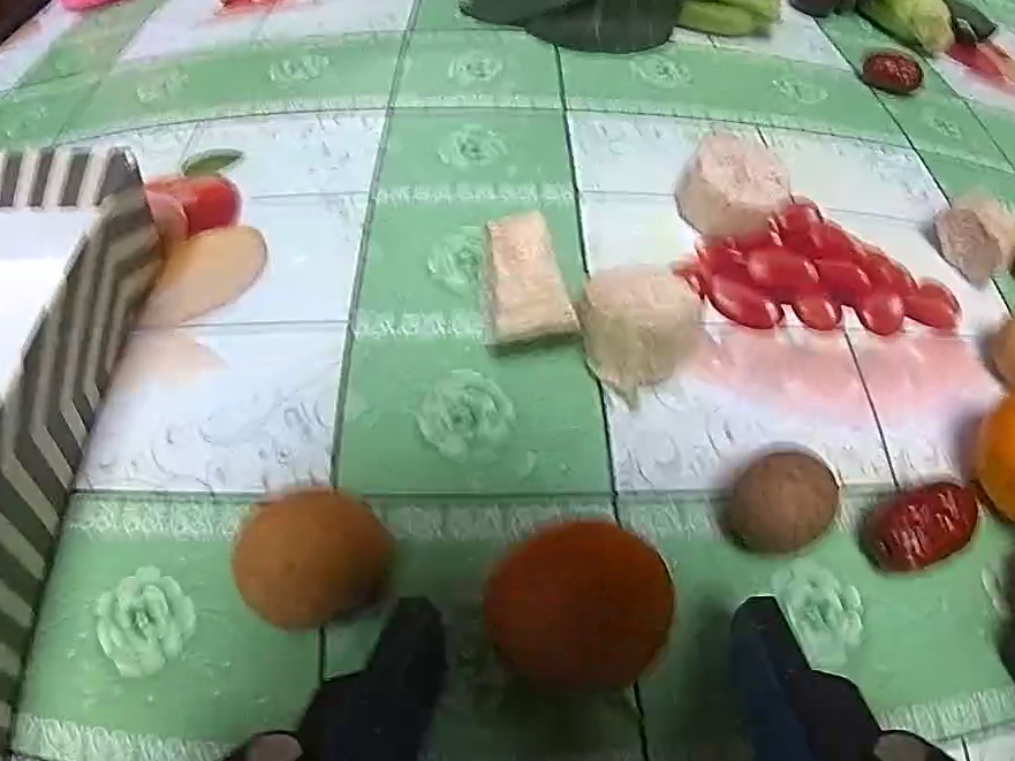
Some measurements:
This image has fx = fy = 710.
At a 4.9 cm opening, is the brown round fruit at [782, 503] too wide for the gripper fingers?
no
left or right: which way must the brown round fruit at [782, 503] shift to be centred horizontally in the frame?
left
